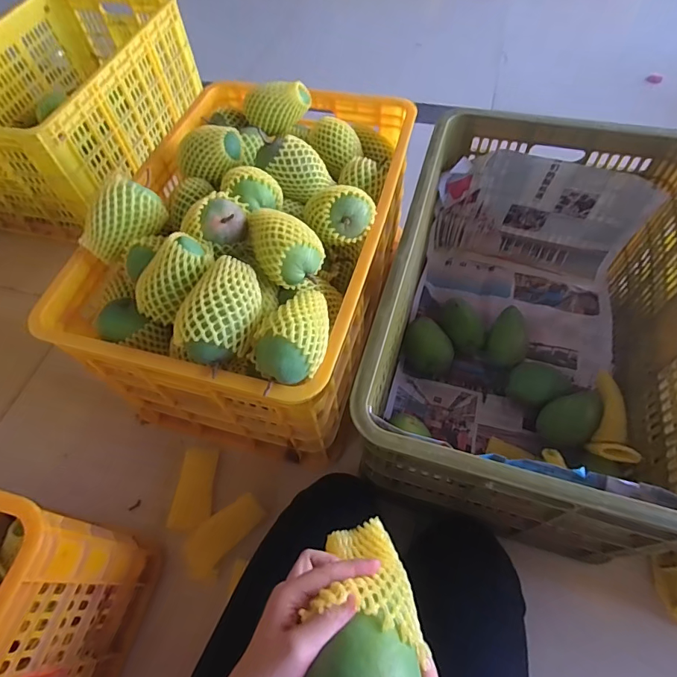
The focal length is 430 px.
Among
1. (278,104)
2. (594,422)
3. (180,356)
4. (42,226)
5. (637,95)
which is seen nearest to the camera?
(180,356)

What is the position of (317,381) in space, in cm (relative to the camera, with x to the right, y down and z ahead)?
(-2.3, 4.8, 48.0)

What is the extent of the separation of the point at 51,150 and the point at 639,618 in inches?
49.15

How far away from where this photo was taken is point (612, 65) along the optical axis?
1.28 metres

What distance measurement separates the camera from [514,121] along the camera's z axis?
27.69 inches

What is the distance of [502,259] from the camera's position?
917 mm

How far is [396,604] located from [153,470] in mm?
680

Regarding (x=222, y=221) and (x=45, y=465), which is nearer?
(x=222, y=221)

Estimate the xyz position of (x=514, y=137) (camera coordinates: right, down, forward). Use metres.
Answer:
(0.297, -0.338, 0.718)

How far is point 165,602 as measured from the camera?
24.40 inches

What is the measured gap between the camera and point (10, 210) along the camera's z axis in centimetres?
99.9

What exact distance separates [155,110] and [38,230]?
1.327 feet

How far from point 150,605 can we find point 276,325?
48.1 cm

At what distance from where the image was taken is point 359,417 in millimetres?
454

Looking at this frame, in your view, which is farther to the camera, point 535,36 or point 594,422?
point 535,36

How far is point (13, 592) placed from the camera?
1.287 feet

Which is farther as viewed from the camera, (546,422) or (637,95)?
(637,95)

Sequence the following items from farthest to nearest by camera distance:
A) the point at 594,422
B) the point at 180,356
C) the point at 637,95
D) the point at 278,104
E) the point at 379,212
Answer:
1. the point at 637,95
2. the point at 278,104
3. the point at 594,422
4. the point at 379,212
5. the point at 180,356

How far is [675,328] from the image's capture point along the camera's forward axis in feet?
1.90

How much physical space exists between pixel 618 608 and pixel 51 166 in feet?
4.06

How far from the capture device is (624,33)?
138.2 cm

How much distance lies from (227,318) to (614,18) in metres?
1.82

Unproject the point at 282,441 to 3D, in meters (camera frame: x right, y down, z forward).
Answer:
(-0.090, 0.164, 0.681)
